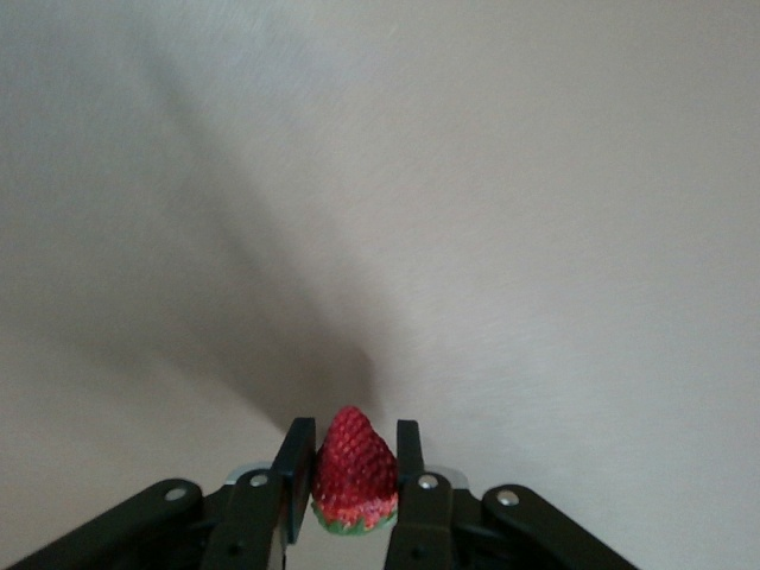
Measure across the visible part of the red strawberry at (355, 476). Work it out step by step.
Actual size ~ 3.9 cm
Edges: (355, 406), (355, 533)
Size in the image = 533 - 406 = 127 px
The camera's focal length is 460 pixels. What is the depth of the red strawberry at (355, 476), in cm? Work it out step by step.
Depth = focal length * actual size / size in the image = 460 * 3.9 / 127 = 14.1 cm
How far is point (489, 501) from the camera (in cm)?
10.9
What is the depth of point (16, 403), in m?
0.163
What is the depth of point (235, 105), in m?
0.155
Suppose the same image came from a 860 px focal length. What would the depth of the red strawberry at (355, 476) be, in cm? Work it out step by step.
Depth = focal length * actual size / size in the image = 860 * 3.9 / 127 = 26.4 cm
